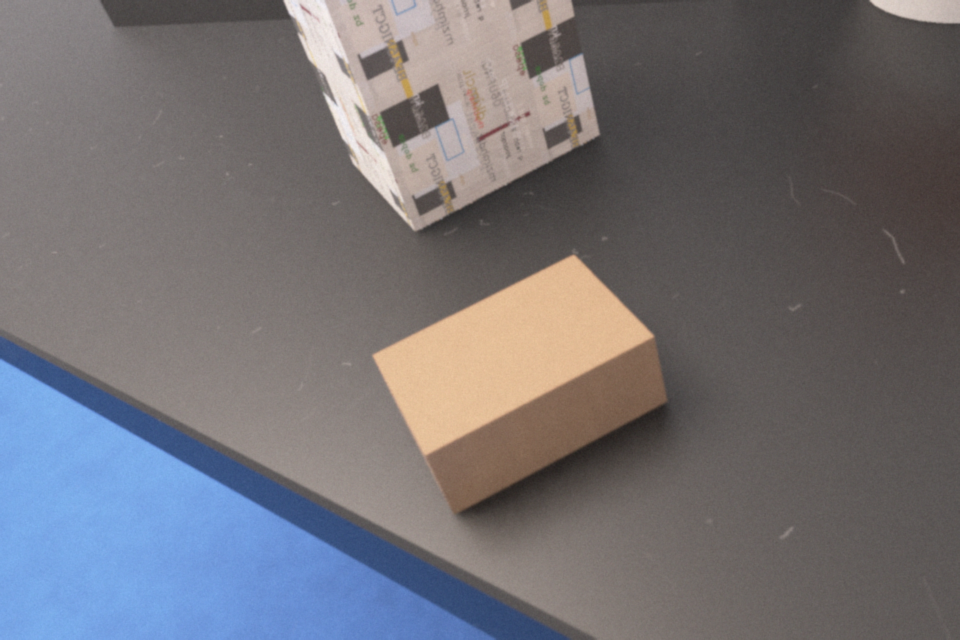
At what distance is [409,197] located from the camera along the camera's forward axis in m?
0.31

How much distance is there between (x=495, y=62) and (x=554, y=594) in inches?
7.09

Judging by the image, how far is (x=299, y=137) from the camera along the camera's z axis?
406 mm

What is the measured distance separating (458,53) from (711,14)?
14.7cm

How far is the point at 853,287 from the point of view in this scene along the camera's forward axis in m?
0.24

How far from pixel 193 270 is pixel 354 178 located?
7.3 cm

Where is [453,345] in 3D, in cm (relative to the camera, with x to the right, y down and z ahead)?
(-0.7, 0.7, 23.4)

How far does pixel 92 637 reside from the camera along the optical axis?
1122mm

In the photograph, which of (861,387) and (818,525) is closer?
(818,525)

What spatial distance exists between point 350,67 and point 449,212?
6.6cm

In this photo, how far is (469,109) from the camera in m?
0.31

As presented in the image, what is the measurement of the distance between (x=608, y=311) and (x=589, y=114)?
0.12m

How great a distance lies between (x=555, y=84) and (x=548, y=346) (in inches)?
5.07

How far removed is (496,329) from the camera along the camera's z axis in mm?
234

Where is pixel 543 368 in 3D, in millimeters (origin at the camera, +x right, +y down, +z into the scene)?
(16, 12, 219)

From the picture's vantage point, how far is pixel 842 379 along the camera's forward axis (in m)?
0.22

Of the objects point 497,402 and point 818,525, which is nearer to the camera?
point 818,525

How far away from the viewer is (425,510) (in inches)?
8.92

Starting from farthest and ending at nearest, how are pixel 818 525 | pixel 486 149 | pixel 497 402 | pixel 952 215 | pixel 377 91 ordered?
pixel 486 149, pixel 377 91, pixel 952 215, pixel 497 402, pixel 818 525

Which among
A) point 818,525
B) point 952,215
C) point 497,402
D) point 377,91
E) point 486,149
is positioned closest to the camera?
point 818,525

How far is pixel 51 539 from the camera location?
4.175 ft

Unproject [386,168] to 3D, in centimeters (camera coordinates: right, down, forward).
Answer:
(-3.2, -5.3, 31.0)

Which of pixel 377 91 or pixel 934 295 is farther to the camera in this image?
pixel 377 91
